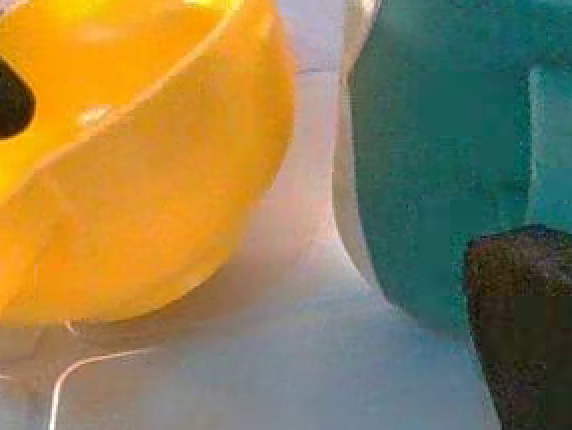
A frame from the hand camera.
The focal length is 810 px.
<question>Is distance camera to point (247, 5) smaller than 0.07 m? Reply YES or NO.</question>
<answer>NO</answer>
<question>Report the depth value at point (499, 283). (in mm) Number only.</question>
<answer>95</answer>
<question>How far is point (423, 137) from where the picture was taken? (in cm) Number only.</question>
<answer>15.6</answer>
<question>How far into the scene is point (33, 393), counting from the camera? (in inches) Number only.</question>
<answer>7.3</answer>
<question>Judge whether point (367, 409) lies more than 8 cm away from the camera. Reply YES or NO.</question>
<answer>YES</answer>
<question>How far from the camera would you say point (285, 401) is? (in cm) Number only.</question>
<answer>18.6</answer>
